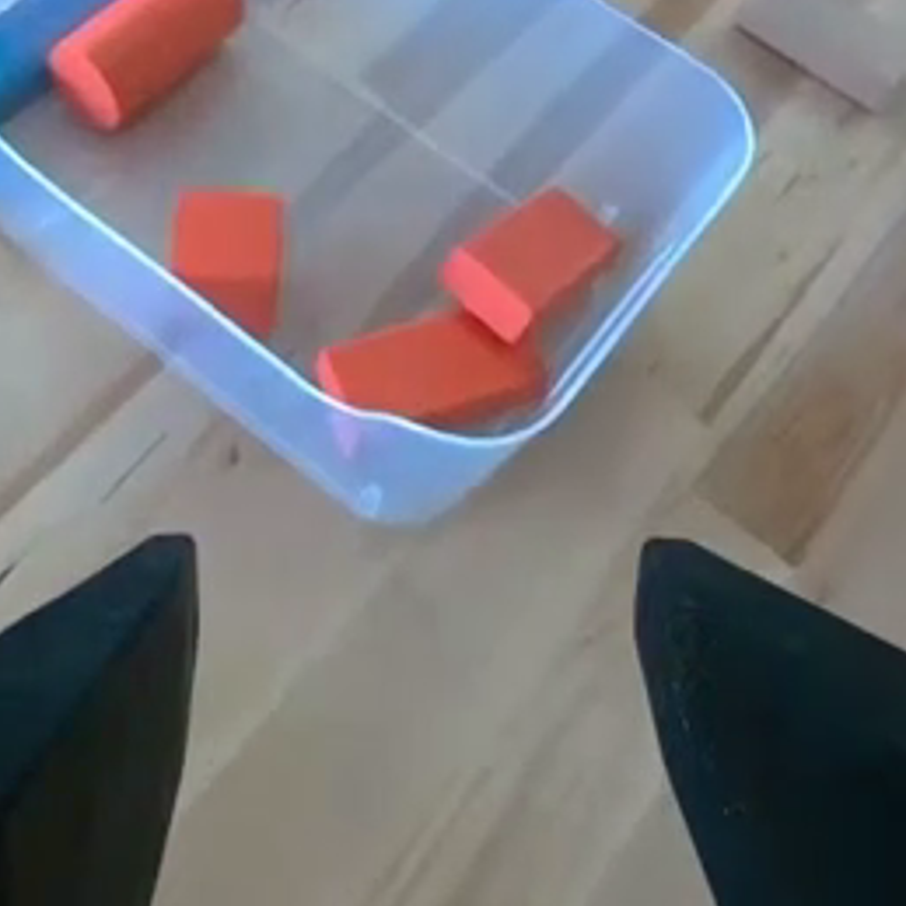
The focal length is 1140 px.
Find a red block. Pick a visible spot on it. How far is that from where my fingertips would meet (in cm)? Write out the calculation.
Where the fingertips would meet: at (438, 597), depth ≈ 11.0 cm
Red block: at (522, 267), depth ≈ 32.4 cm
Ahead = object depth - fingertip depth = 32.4 - 11.0 = 21.4 cm
Right of the fingertips ≈ 4.4 cm
Down from the fingertips ≈ -5.7 cm
Total distance = √(ahead² + right² + down²) = √(21.4² + 4.4² + (-5.7)²) = 22.6 cm
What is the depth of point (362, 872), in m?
0.28
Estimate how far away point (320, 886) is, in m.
0.28
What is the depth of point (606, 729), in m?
0.30
